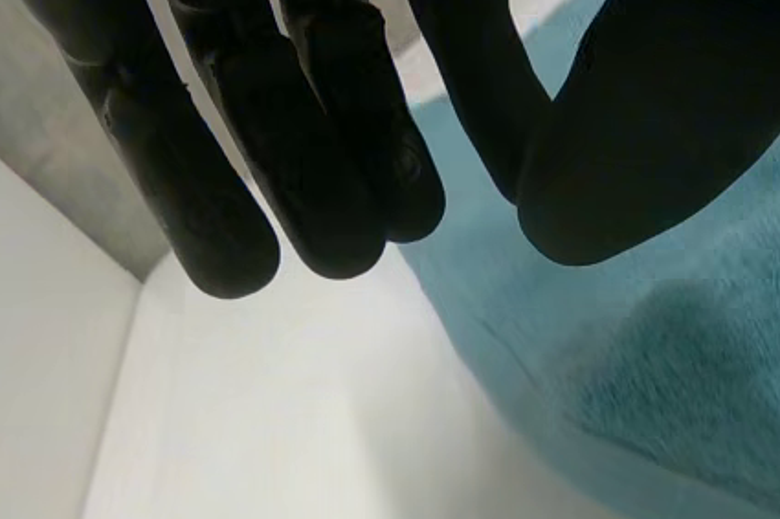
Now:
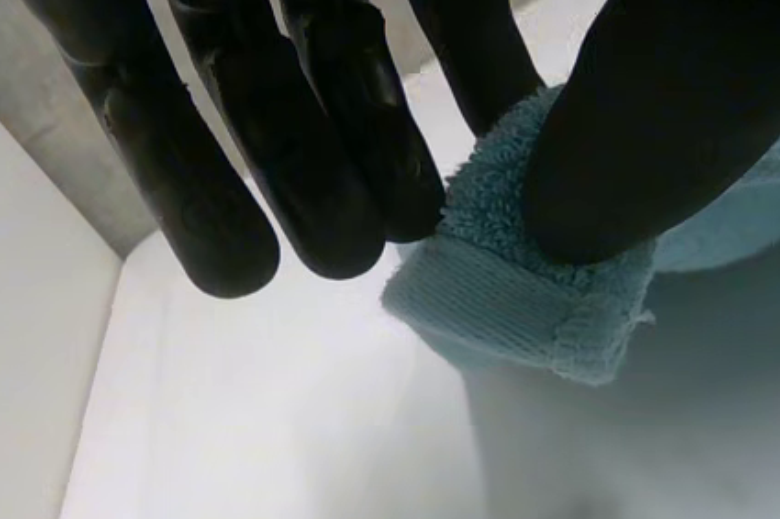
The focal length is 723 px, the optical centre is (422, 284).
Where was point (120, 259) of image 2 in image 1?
[138, 282]
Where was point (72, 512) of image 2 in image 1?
out of view
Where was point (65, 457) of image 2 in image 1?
[82, 488]
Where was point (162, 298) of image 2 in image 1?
[178, 309]
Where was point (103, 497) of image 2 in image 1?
out of view
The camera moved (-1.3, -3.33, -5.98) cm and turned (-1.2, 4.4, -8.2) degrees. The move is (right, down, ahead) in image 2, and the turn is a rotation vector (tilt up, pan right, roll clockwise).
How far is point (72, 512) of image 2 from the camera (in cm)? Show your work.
Same point in image 1: out of view, so can't triangulate
Depth ≈ 41.6 cm
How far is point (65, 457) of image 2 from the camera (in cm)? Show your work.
Same point in image 1: (82, 488)
Lens distortion: small
With the camera's turn undone = (82, 488) rotated by (1.2, -4.4, 8.2) degrees = (-12, 424)
Shift in x = -12 - 65 = -77 px
Pixels from centre = -12 - 422 = -434 px
Depth = (focal length · move right - pixels from centre · move ahead) / shift = (723 · (-1.3) - (-434) · (-5.98)) / (-77) = (-939.9 - 2595.32) / (-77) = -3535.22 / (-77) = 45.9 cm
